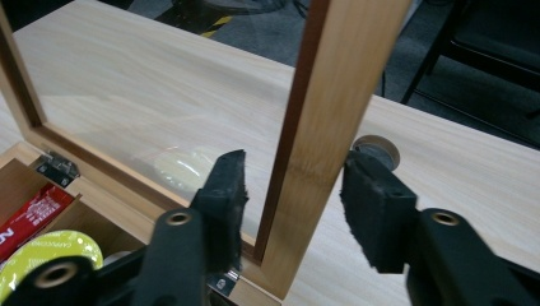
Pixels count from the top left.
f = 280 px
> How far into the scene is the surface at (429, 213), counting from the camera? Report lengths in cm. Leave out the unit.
6.6
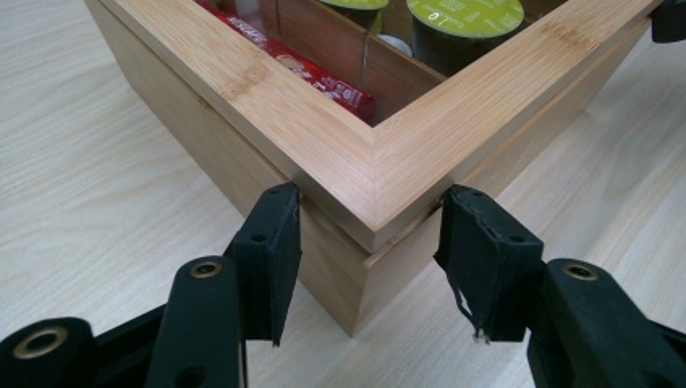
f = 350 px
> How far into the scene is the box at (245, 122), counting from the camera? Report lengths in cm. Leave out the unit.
9.7
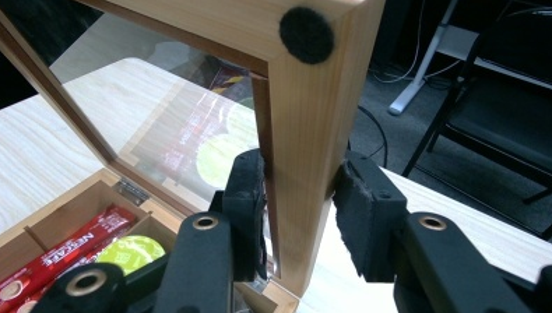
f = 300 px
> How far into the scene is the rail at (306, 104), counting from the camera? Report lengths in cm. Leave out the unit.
6.8
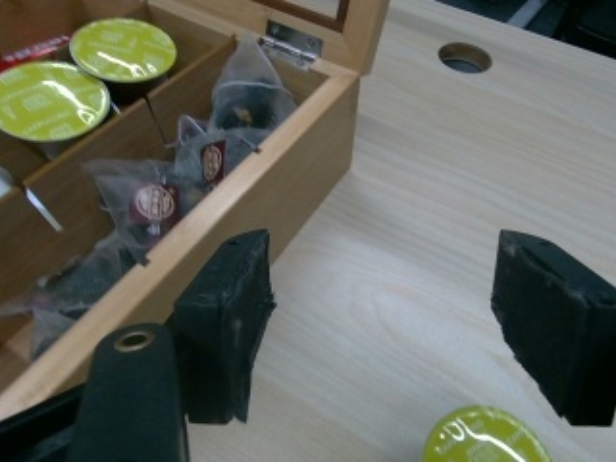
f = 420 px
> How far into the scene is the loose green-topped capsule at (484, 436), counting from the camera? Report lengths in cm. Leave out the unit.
15.8
